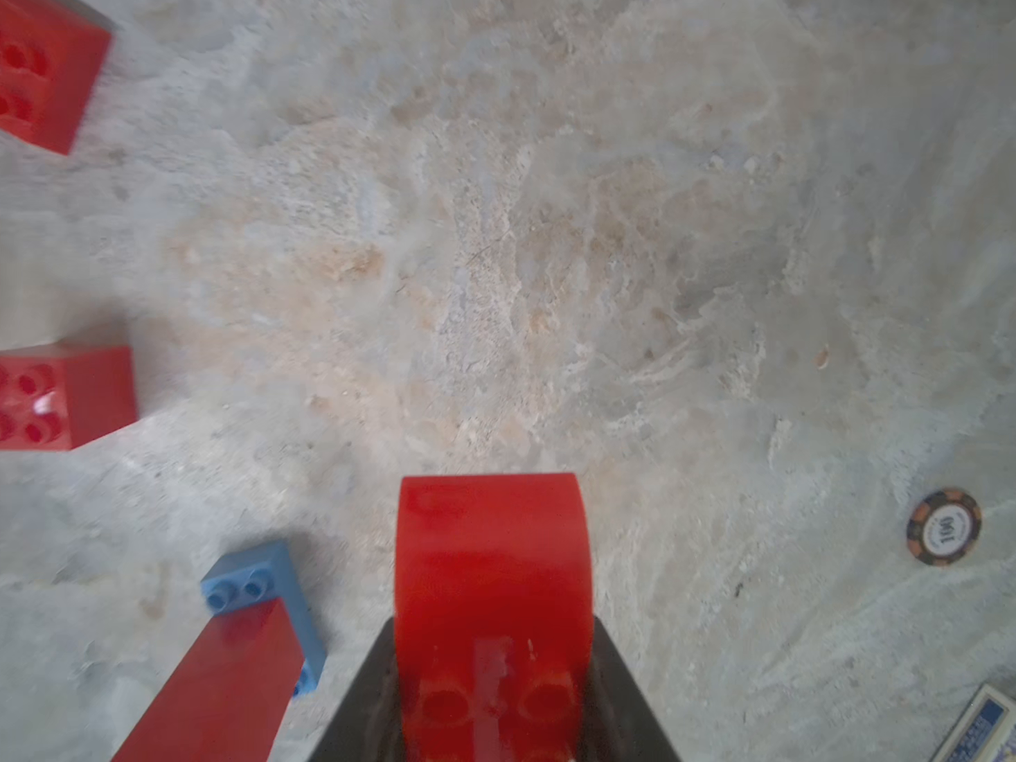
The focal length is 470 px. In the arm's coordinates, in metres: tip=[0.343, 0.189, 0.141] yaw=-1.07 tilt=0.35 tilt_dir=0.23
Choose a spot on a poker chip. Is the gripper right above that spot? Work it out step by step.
Poker chip: pixel (943, 526)
Where the gripper would land: (468, 445)
Error right in the image ≈ 0.258 m
Error up in the image ≈ -0.048 m
Image right, in the arm's axes = (cos(yaw), sin(yaw)) = (cos(-1.07), sin(-1.07)) = (0.480, -0.877)
Image up, in the arm's axes = (-sin(yaw), cos(yaw)) = (0.877, 0.480)
Move = error right × image right + error up × image up = 0.258 × (0.480, -0.877) + (-0.048) × (0.877, 0.480) = (0.082, -0.249) m
Goal = tip + move = (0.343, 0.189) + (0.082, -0.249) = (0.425, -0.060) m
Length of the move = √(0.082² + (-0.249)²) = 0.262 m
Lined up (within 0.02 m)? 0.262 ≥ 0.02, so no
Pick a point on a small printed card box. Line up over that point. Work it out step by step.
Small printed card box: pixel (1012, 729)
Where the gripper would land: (468, 445)
Error right in the image ≈ 0.303 m
Error up in the image ≈ -0.154 m
Image right, in the arm's axes = (cos(yaw), sin(yaw)) = (cos(-1.07), sin(-1.07)) = (0.480, -0.877)
Image up, in the arm's axes = (-sin(yaw), cos(yaw)) = (0.877, 0.480)
Move = error right × image right + error up × image up = 0.303 × (0.480, -0.877) + (-0.154) × (0.877, 0.480) = (0.010, -0.340) m
Goal = tip + move = (0.343, 0.189) + (0.010, -0.340) = (0.353, -0.151) m
Length of the move = √(0.010² + (-0.340)²) = 0.340 m
Lined up before the move (within 0.02 m)? 0.340 ≥ 0.02, so no
